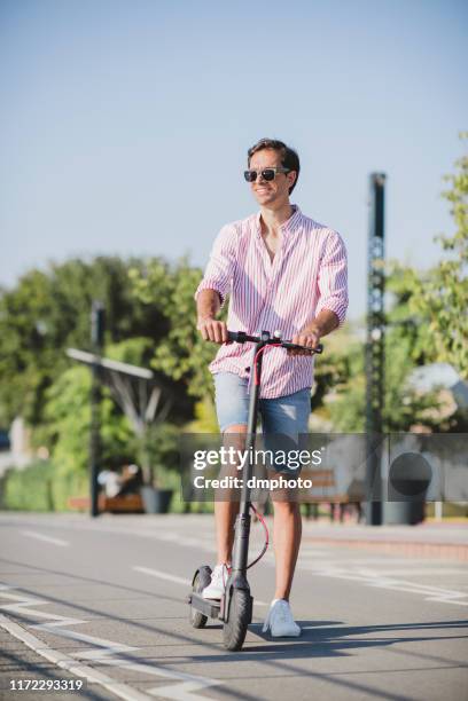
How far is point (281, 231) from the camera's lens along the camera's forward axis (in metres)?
5.29

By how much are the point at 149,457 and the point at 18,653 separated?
3319 cm

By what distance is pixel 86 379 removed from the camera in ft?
150

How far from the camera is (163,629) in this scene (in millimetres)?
5438

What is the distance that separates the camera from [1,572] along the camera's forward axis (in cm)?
891

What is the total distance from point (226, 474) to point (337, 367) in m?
13.3

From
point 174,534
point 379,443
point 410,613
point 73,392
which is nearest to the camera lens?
point 410,613

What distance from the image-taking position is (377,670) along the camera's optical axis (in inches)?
167

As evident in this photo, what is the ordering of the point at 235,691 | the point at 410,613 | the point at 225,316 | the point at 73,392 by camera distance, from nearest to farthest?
the point at 235,691
the point at 410,613
the point at 225,316
the point at 73,392

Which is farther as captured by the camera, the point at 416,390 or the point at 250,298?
the point at 416,390

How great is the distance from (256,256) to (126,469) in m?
39.9

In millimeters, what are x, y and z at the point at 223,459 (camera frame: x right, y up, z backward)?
(-50, -500, -5031)

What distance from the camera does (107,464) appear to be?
146ft

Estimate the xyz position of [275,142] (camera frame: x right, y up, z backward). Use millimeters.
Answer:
(198, 983, -5203)

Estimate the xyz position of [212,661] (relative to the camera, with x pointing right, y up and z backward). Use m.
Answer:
(-0.09, -1.25, -4.42)

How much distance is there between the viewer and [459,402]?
72.9ft

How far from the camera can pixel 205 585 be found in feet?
16.9

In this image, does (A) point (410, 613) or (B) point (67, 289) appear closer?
(A) point (410, 613)

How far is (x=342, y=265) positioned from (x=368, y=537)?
34.4 ft

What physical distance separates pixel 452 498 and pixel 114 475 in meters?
33.9

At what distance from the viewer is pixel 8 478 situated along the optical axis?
51.9 metres

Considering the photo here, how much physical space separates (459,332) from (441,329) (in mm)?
246

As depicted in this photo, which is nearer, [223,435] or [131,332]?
[223,435]
